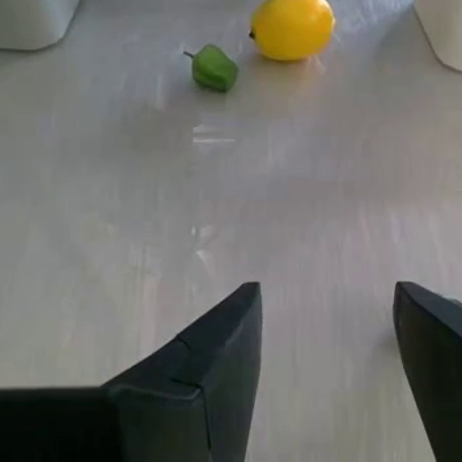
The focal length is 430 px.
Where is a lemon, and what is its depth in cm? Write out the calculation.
Position in the image: (292, 25)
Edges: (251, 26), (334, 26)
Size in the image = 334 − 251 = 83 px
Actual size ≈ 6.5 cm
Distance from the camera = focal length × actual size / size in the image = 430 × 6.5 / 83 = 33.7 cm
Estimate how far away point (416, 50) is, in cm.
38.6
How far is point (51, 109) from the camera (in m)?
0.30
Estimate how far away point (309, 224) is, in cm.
26.7
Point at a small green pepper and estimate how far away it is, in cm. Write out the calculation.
Position in the image: (213, 67)
Edges: (206, 46), (221, 91)
Size in the image = √((221 − 206)² + (91 − 46)²) = 47 px
Actual size ≈ 3.3 cm
Distance from the camera = focal length × actual size / size in the image = 430 × 3.3 / 47 = 30.2 cm
